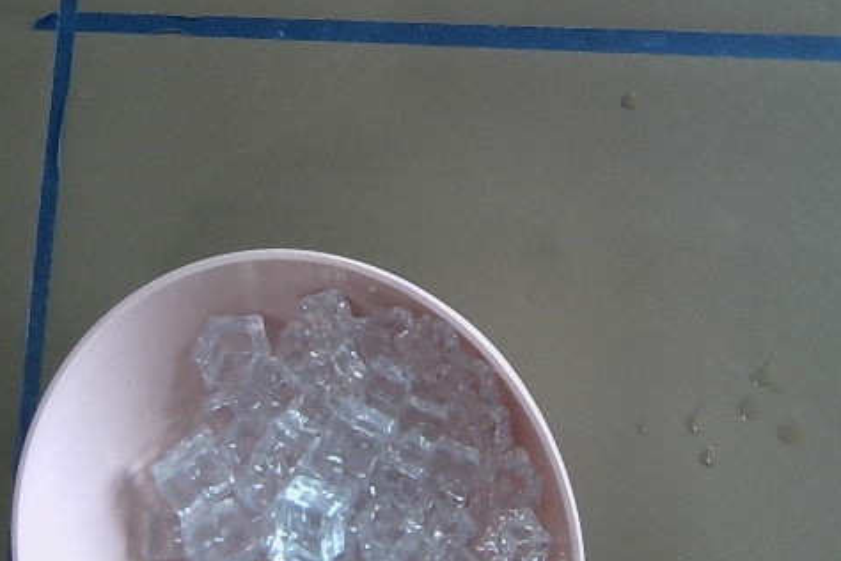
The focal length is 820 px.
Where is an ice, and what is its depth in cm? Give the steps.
Position in the image: (311, 510)
Edge pixels: (274, 519), (344, 527)
Size in the image = sqrt((344 - 274)^2 + (527 - 519)^2) = 70 px
Physical size: about 2.6 cm
Distance from the camera = focal length * physical size / size in the image = 820 * 2.6 / 70 = 30.5 cm
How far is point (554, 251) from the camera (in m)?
0.353
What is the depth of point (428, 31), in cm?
36.8
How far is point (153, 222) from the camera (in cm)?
39.3
